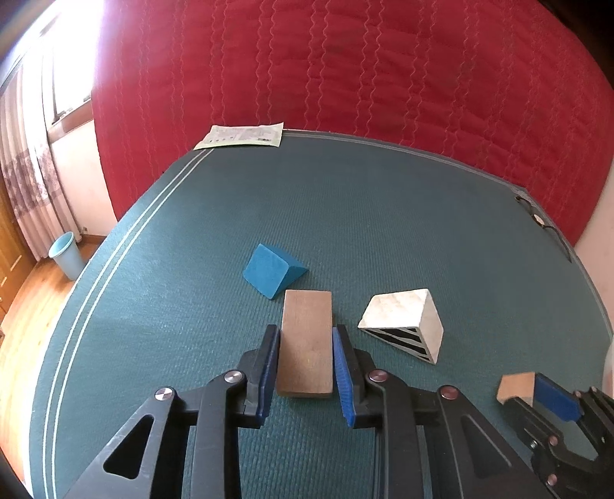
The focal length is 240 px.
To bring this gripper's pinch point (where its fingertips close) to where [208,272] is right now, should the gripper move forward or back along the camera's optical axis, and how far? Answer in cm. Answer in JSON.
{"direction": "forward", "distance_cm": 3.3}

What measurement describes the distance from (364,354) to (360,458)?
0.060m

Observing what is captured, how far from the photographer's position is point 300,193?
24.3cm

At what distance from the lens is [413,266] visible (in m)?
0.184

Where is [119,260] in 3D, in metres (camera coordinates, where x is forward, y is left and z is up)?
(0.163, 0.170, 0.008)

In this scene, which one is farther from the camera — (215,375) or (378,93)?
(378,93)

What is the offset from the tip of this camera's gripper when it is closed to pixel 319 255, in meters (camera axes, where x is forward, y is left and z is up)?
(0.053, -0.009, 0.046)

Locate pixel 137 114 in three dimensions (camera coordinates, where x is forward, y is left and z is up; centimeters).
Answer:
(37.2, 42.0, 38.0)

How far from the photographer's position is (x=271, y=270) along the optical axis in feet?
0.501

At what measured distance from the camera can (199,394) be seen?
0.235 feet

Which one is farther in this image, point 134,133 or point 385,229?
point 134,133

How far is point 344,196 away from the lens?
0.803 ft

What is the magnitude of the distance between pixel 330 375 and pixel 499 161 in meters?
0.610

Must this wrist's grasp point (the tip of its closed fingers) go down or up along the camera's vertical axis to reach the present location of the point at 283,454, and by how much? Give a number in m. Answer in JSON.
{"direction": "down", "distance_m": 0.057}

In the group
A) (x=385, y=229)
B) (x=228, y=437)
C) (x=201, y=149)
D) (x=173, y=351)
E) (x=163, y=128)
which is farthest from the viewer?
(x=163, y=128)

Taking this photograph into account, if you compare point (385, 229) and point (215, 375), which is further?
point (385, 229)

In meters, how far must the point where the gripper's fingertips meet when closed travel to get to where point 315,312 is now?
0.013

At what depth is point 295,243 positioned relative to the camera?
19.0 centimetres

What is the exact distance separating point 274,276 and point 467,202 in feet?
0.984

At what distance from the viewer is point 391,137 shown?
41.0 centimetres

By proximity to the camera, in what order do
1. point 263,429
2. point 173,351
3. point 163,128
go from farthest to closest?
point 163,128
point 173,351
point 263,429

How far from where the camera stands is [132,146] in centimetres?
43.1

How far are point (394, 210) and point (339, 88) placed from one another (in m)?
0.307

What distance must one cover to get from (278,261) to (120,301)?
129mm

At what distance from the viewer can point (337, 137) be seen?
1.253 feet

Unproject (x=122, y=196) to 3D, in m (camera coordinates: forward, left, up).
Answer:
(0.539, 0.577, 0.226)

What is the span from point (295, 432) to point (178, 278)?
0.433 feet
